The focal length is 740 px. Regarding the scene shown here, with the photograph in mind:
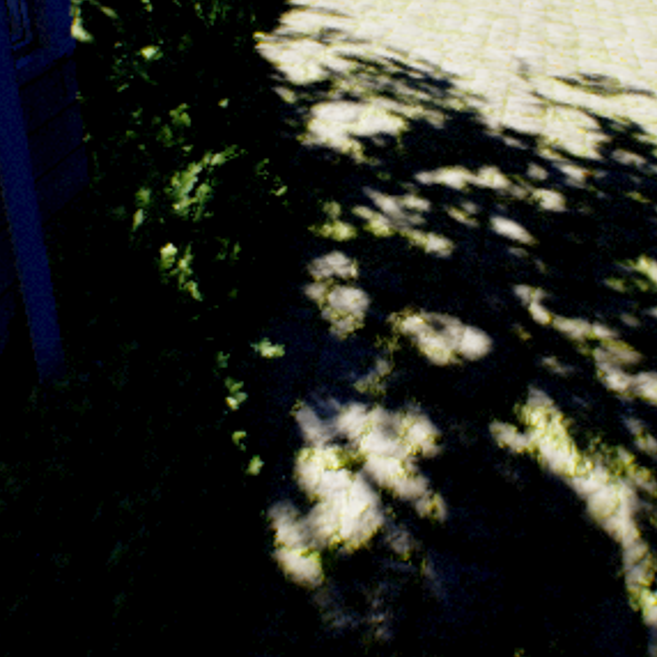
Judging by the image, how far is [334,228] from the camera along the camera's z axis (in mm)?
4981

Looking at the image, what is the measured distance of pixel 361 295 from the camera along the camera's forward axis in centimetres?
449

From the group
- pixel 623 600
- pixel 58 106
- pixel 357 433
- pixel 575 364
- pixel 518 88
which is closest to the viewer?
pixel 623 600

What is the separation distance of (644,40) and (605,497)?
27.4 feet

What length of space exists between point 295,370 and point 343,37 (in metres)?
5.26

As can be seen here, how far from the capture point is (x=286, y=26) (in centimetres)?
805

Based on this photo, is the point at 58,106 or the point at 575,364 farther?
the point at 575,364

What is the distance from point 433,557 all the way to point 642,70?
722cm

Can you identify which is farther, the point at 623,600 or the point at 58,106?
the point at 58,106

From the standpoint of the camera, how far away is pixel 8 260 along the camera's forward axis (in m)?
2.46

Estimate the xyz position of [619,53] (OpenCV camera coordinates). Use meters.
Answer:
(3.76, -3.52, 8.75)

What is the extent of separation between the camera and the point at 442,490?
3.52m

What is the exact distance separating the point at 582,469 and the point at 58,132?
9.77 feet

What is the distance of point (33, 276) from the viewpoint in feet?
8.52

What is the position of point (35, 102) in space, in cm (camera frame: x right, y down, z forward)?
(-128, -101, 322)

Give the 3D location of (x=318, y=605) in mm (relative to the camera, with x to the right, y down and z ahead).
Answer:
(-21, 1049, 3113)

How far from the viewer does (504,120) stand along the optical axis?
6.42 m

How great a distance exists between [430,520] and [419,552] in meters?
0.16

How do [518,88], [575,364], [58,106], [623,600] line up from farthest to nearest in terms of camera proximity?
[518,88], [575,364], [58,106], [623,600]

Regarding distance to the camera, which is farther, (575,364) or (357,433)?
(575,364)

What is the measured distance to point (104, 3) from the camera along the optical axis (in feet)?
23.6

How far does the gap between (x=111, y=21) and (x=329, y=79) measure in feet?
7.19

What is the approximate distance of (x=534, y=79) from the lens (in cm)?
743
